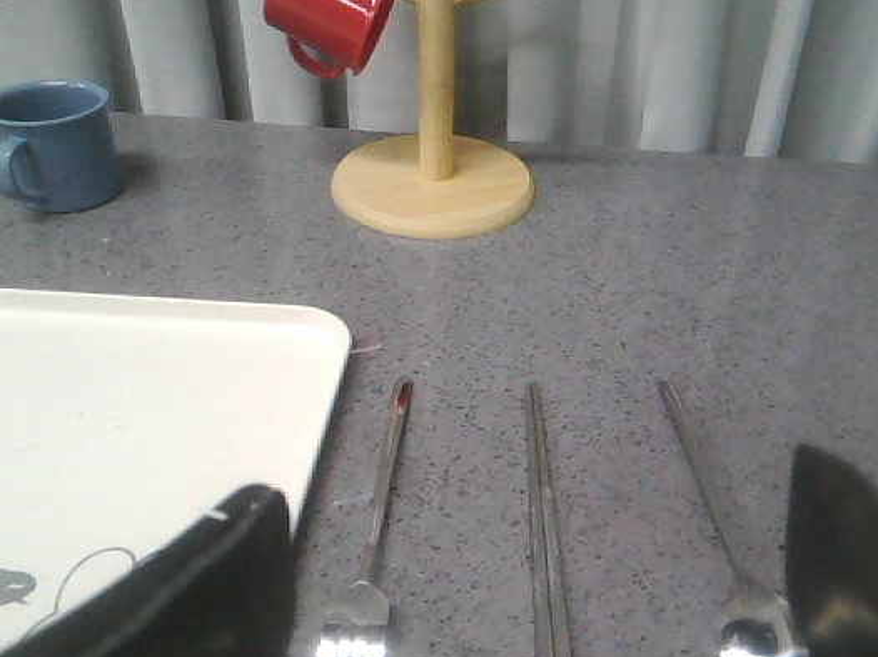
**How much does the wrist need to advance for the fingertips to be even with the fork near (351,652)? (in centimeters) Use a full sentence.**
The forward offset of the fork near (351,652) from the gripper's fingertips along the gripper's pointing direction is 15 cm.

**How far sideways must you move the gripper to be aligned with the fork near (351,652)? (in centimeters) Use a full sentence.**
The lateral move that lines the hand up with the fork near (351,652) is 7 cm left.

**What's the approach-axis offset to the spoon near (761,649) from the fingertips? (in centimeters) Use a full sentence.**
Measured along the approach axis, the fingertips are short of the spoon near (761,649) by 16 cm.

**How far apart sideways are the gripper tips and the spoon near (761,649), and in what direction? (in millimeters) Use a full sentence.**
To line the gripper up with the spoon near (761,649), it needs to move 88 mm right.

